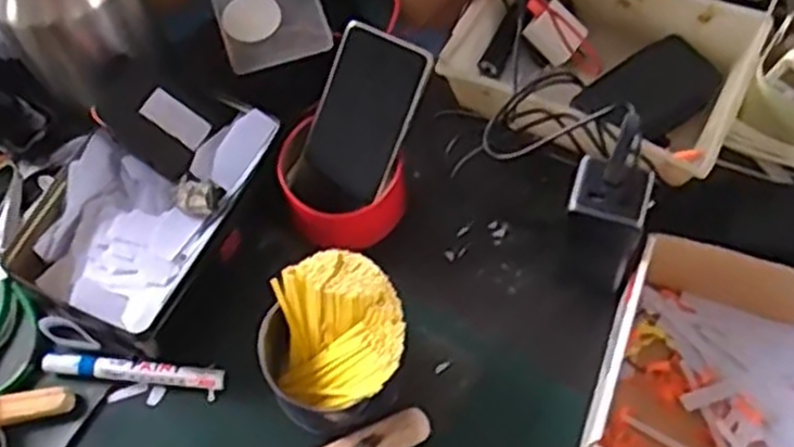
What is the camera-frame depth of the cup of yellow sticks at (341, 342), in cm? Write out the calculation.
Edges: (331, 248), (331, 435)
True size across the view ≈ 13.6 cm
Apparent size = 435 - 248 = 187 px
Focal length ≈ 810 px
Distance = focal length * true size / apparent size = 810 * 13.6 / 187 = 58.9 cm
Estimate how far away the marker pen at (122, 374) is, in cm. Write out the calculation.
Edges: (41, 361), (223, 381)
True size across the view ≈ 14.4 cm
Apparent size = sqrt((223 - 41)^2 + (381 - 361)^2) = 183 px
Distance = focal length * true size / apparent size = 810 * 14.4 / 183 = 63.7 cm
